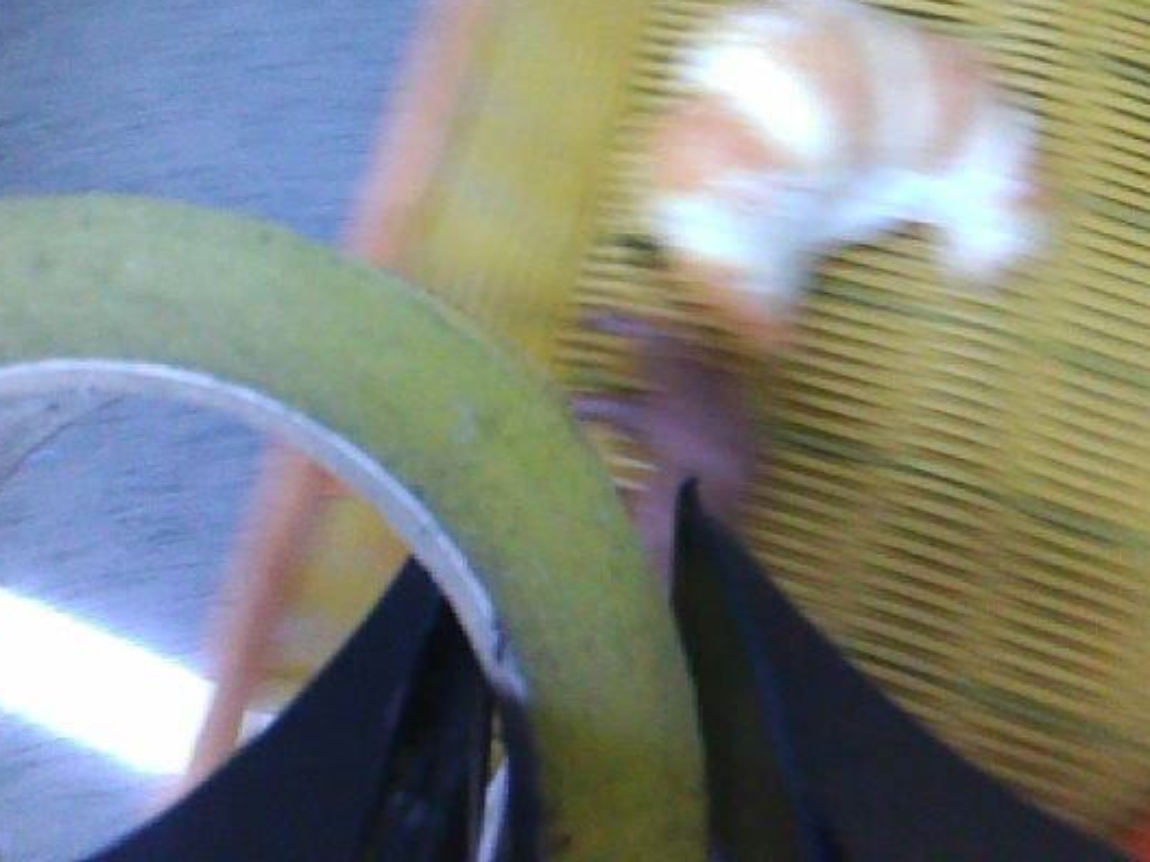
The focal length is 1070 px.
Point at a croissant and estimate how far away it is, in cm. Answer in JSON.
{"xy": [828, 125], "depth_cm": 25.6}
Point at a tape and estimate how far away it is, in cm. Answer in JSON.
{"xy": [22, 310], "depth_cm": 9.1}
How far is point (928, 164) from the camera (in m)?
0.260
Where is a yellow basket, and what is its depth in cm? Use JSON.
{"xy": [1011, 500], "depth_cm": 27.9}
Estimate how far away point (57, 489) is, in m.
0.292
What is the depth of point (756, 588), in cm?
9.6
